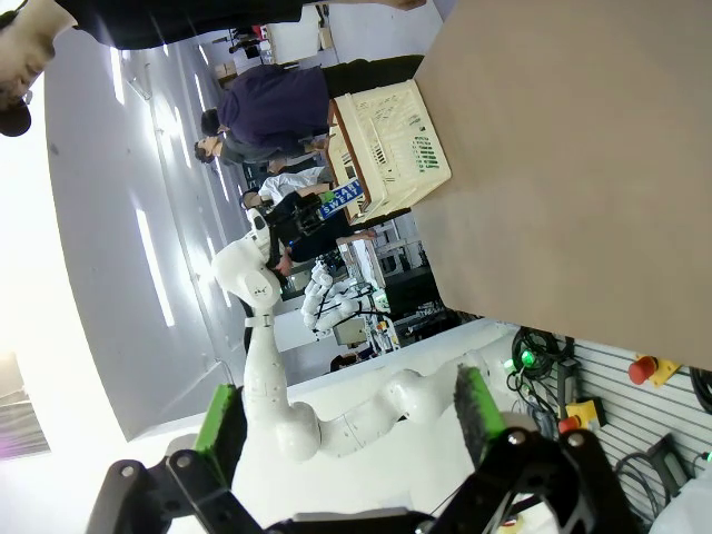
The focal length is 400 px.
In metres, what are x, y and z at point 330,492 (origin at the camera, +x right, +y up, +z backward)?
(-0.138, -1.172, -1.946)

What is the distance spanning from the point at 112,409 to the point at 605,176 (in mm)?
2430

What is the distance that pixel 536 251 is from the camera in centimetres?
63.7

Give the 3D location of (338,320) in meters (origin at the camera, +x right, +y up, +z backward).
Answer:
(-0.155, -0.396, -3.488)

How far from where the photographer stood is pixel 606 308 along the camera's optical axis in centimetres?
48.9

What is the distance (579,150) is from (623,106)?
0.351 feet

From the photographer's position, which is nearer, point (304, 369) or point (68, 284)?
point (68, 284)

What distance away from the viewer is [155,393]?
2.464 meters

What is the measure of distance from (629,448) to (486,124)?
28.76 inches

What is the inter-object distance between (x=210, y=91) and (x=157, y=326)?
4.861 metres

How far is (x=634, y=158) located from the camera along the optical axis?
14.04 inches

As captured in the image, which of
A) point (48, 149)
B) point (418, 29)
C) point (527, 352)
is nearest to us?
point (527, 352)

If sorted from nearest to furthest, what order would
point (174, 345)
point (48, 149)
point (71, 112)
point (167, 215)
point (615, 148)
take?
point (615, 148)
point (48, 149)
point (71, 112)
point (174, 345)
point (167, 215)

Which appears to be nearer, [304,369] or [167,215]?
[167,215]

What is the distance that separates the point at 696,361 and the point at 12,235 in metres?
2.818

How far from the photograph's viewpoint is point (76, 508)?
1.836m

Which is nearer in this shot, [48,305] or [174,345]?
[48,305]

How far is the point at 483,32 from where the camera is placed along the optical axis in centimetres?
53.3

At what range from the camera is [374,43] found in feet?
12.040

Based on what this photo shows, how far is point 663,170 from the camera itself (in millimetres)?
321

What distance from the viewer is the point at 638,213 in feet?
1.246

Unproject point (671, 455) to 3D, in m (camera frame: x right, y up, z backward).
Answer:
(0.559, -0.319, -0.496)

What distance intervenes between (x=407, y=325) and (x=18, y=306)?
351.7cm
